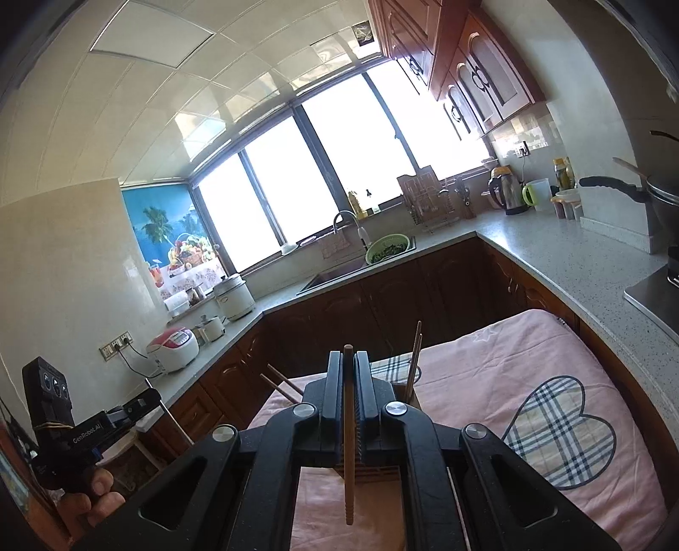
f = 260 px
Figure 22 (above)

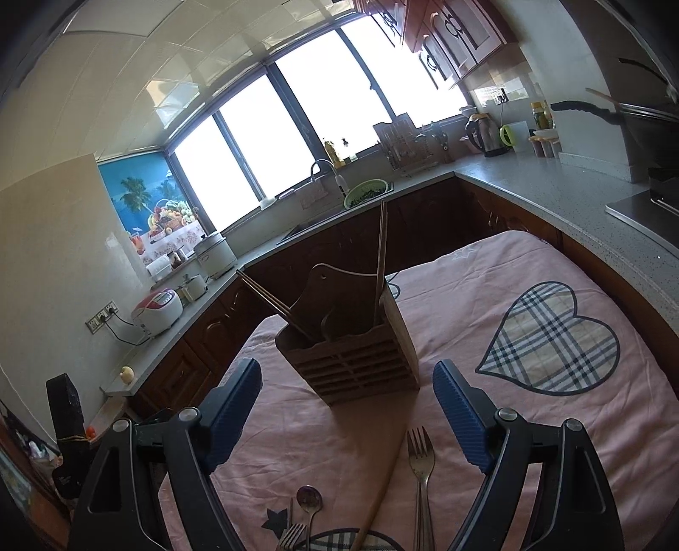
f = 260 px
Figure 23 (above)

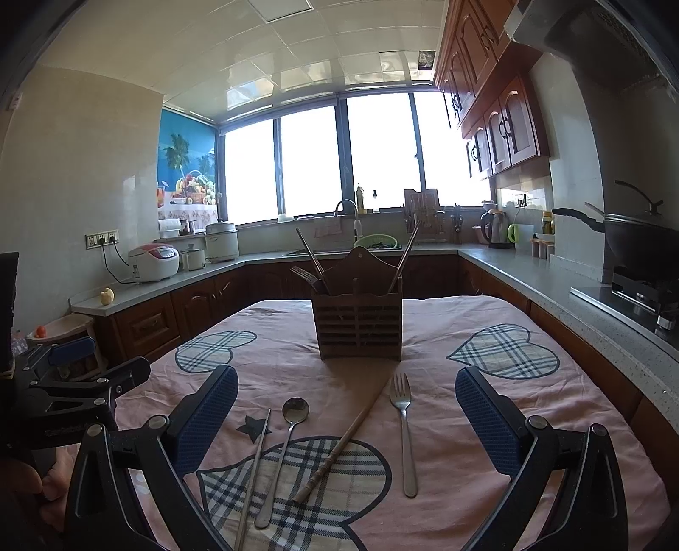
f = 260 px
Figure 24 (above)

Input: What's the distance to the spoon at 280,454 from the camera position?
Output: 23 cm
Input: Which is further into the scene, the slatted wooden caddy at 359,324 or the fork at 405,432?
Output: the slatted wooden caddy
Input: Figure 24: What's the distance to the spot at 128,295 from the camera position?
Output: 88 cm
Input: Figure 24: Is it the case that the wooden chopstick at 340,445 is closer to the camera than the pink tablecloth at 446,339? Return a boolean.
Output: true
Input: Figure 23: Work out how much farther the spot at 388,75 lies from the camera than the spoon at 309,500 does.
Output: 122 cm
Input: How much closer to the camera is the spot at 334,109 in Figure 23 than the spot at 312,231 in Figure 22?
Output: 48 cm
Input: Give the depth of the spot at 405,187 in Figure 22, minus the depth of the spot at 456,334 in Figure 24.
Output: 113 cm
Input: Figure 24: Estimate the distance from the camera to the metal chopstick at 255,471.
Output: 21 cm
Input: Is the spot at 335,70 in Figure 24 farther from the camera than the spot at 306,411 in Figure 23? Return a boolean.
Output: true
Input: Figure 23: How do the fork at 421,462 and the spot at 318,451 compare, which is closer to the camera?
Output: the fork at 421,462
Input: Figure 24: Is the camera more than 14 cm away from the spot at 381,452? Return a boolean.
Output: true
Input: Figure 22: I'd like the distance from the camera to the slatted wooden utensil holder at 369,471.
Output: 31 cm
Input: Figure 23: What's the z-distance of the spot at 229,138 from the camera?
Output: 179 cm
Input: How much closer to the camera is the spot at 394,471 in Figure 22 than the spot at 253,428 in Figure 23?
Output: 7 cm
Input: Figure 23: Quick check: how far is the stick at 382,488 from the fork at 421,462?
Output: 5 cm
